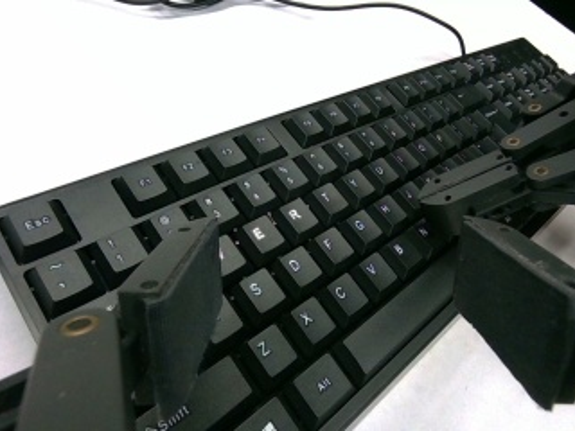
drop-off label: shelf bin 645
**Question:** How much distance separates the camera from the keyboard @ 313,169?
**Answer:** Depth: 18.2 cm.

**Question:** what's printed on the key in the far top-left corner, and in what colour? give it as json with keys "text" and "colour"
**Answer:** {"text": "esc", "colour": "white"}

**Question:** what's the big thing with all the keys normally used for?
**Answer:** it's used for typing text and commands into a computer.

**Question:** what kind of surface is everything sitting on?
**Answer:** it's sitting on a plain white surface.

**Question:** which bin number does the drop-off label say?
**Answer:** the label says bin 645.

